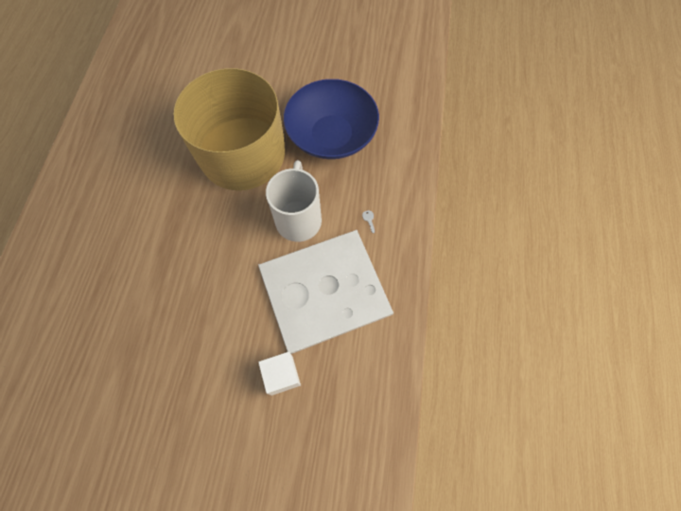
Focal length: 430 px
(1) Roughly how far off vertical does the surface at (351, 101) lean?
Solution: 51°
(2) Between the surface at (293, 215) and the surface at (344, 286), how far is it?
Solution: 14.2 cm
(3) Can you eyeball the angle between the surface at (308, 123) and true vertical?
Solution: 63°
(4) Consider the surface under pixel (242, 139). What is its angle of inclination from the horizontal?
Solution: 0°
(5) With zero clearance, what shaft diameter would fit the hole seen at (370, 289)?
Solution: 1.8 cm
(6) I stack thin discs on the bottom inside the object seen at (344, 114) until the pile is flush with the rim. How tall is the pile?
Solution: 4.4 cm
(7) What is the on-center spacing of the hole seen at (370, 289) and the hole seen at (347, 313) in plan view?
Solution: 5.2 cm
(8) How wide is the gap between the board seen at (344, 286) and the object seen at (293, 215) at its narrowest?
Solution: 1.7 cm
